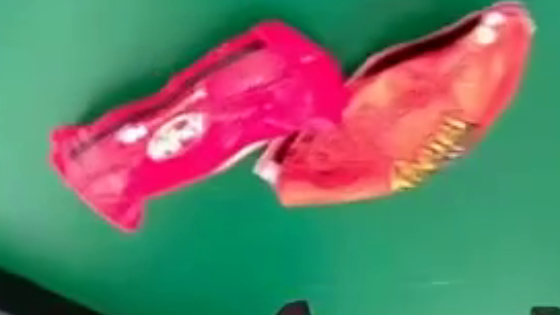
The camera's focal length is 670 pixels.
Input: The surface at <208, 17> closer than the surface at <511, 262>? True or false?
Output: true
Input: i need the depth for the surface at <223, 149>
(in centimeters)
Output: 18.8 centimeters
Input: Given 10 centimeters, is the surface at <186, 58> nearer the camera than that? True or false?
Output: false
Input: Is the surface at <260, 128> less than 8 centimeters out from the lens? True or false?
Output: false
Input: Camera distance of the surface at <130, 122>? (in centimeters)
Output: 18.3 centimeters
